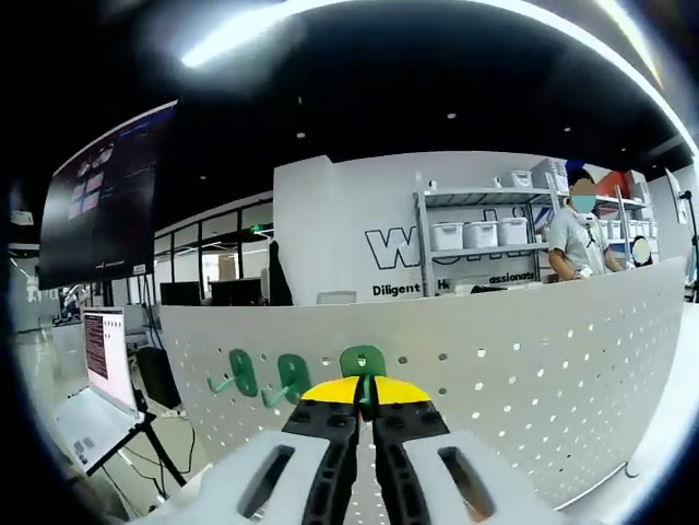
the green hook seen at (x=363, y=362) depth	4.8 inches
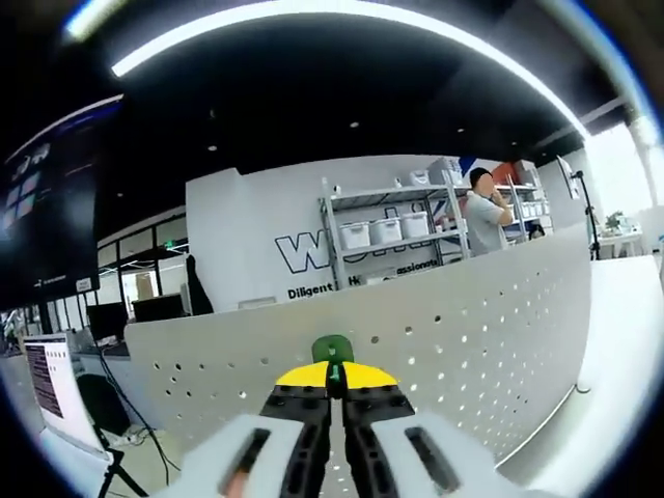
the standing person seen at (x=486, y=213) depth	53.6 inches
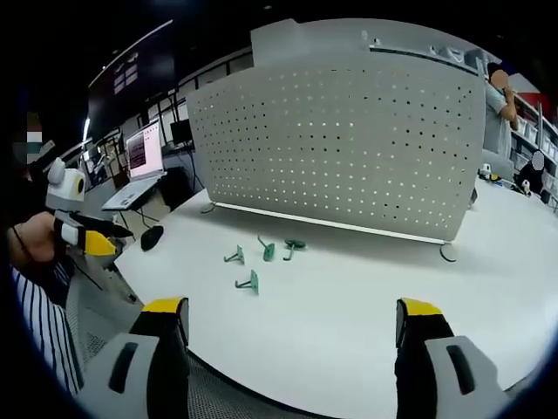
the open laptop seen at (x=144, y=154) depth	24.4 inches
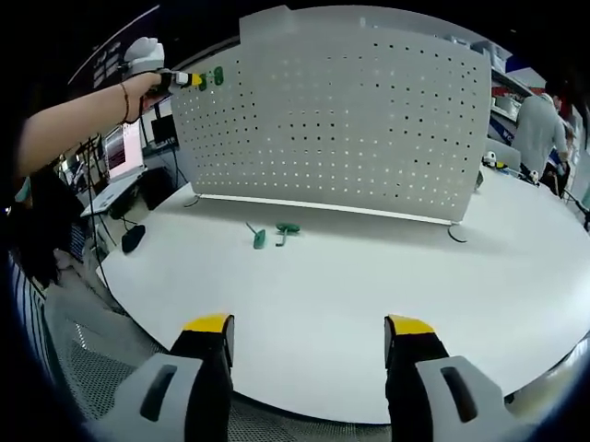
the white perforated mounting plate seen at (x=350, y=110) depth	11.2 inches
